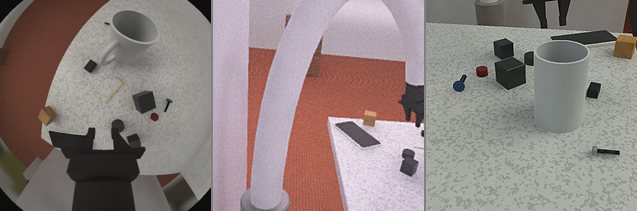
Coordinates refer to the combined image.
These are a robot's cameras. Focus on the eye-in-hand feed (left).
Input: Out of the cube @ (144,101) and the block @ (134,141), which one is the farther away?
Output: The block is more distant.
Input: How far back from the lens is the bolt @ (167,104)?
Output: About 18.1 cm.
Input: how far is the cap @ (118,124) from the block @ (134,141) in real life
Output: Looks like 5.9 cm.
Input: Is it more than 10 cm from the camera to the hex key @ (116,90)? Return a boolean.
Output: True
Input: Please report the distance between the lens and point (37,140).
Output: I'd estimate 126.7 cm.
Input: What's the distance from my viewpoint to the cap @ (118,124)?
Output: It's 18.9 cm away.
